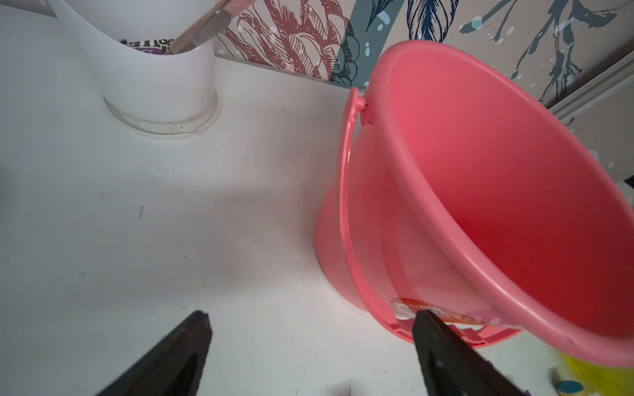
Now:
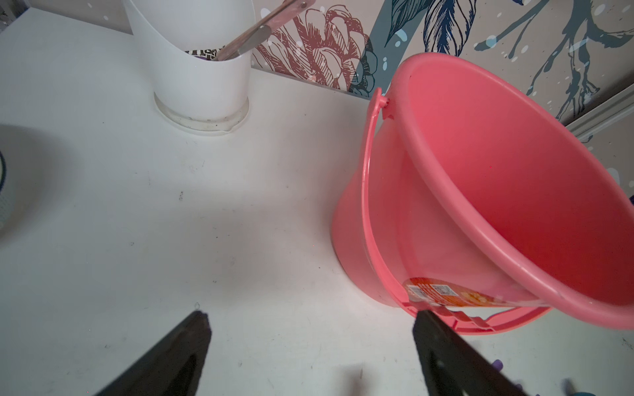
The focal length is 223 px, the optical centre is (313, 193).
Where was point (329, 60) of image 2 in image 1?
[307, 47]
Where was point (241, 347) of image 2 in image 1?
[216, 379]
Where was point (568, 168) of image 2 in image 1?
[560, 164]
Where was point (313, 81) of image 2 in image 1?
[291, 71]
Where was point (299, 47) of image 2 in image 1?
[273, 32]
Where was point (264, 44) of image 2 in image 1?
[234, 30]
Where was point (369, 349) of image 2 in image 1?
[358, 363]
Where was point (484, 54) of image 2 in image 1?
[470, 36]
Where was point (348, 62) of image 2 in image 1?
[328, 48]
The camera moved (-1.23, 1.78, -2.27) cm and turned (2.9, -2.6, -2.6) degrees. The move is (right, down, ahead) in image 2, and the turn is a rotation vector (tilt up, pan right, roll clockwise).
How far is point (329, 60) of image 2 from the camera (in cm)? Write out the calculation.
Match in image 1: (307, 47)
Lens distortion: small, but non-square pixels can throw off triangulation
Depth by eye ≈ 44.6 cm
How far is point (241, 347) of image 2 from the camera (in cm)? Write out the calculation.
Match in image 1: (216, 379)
Lens distortion: small, but non-square pixels can throw off triangulation
Depth by eye ≈ 19.9 cm
